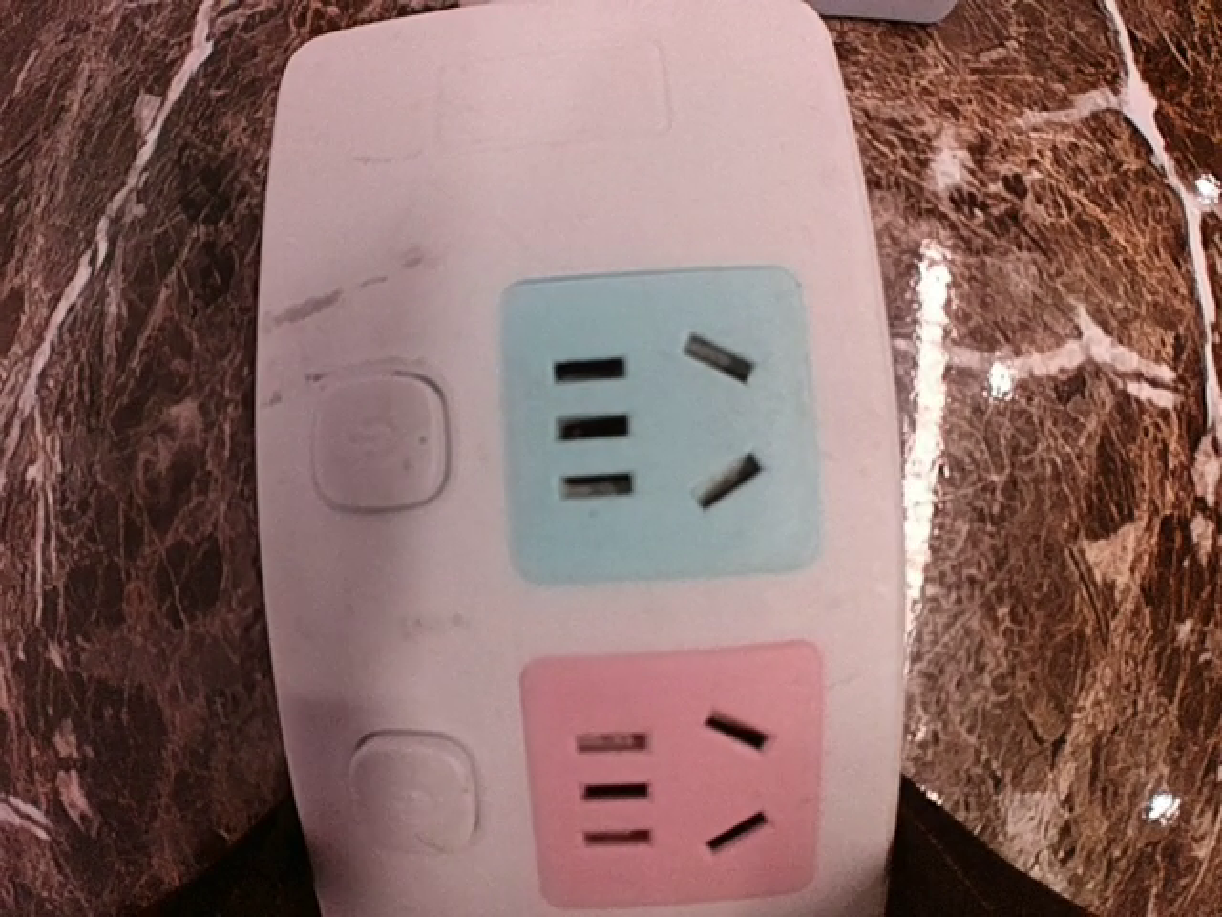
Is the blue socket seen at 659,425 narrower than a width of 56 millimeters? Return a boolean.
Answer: true
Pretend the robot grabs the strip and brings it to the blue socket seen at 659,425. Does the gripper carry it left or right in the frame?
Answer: right
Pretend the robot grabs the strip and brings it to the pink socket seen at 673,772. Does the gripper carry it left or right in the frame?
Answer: right
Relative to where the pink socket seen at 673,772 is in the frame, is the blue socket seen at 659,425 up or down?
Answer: up
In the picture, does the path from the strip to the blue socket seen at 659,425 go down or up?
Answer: down
